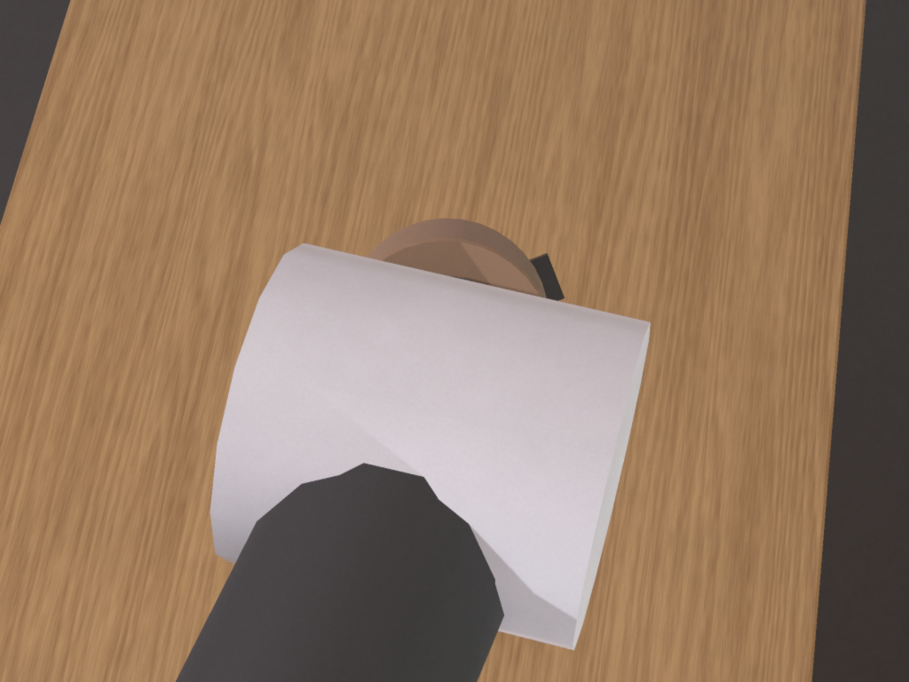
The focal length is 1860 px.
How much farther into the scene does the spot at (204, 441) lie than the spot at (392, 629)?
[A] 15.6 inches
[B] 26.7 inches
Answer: [B]
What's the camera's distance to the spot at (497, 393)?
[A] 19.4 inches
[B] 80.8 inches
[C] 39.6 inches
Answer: [A]
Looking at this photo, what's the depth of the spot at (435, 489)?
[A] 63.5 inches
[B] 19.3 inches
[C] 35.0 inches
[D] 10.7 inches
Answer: [B]
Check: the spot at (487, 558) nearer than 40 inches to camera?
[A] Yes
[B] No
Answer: [A]
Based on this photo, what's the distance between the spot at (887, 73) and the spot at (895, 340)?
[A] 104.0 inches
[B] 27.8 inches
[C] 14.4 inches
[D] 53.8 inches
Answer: [C]
